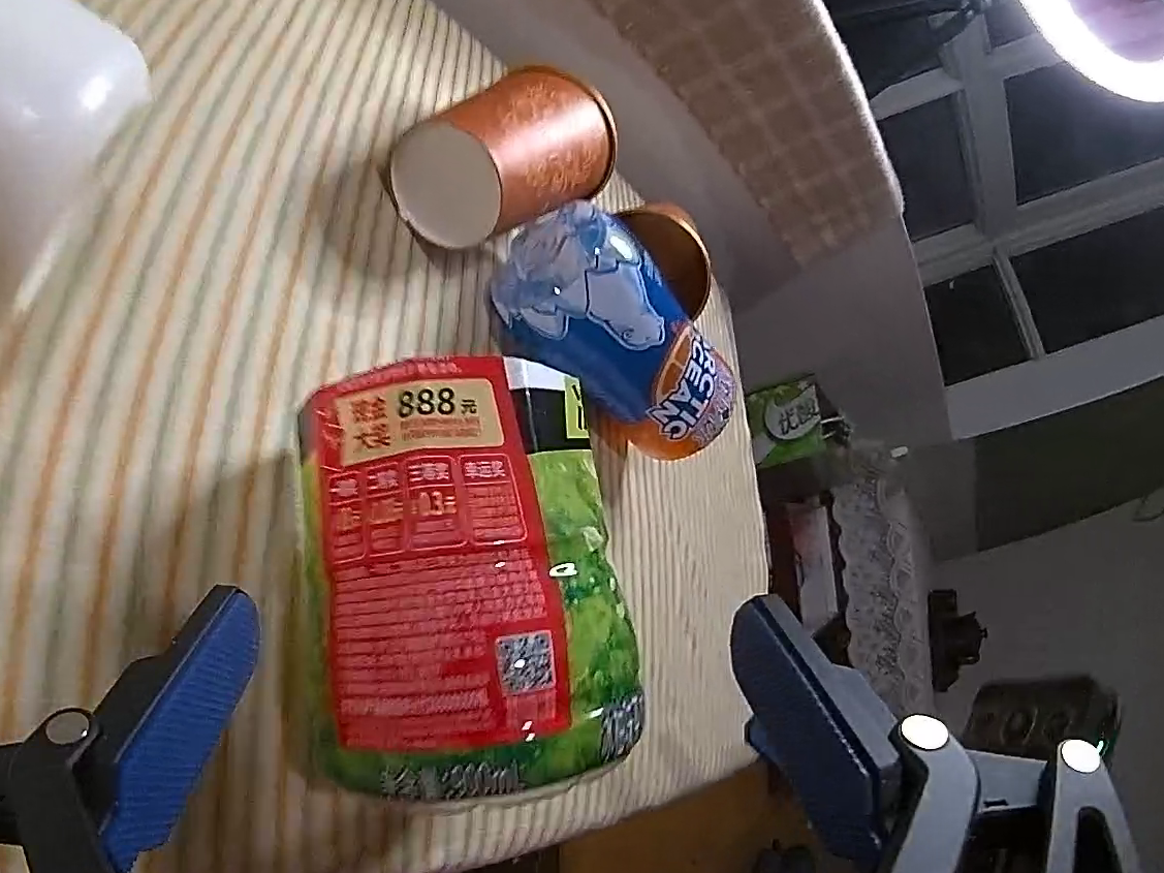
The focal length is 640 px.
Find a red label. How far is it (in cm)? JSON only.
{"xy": [447, 621], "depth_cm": 12.1}
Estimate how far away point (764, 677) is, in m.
0.094
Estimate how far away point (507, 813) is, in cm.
20.5
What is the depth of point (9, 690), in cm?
10.2
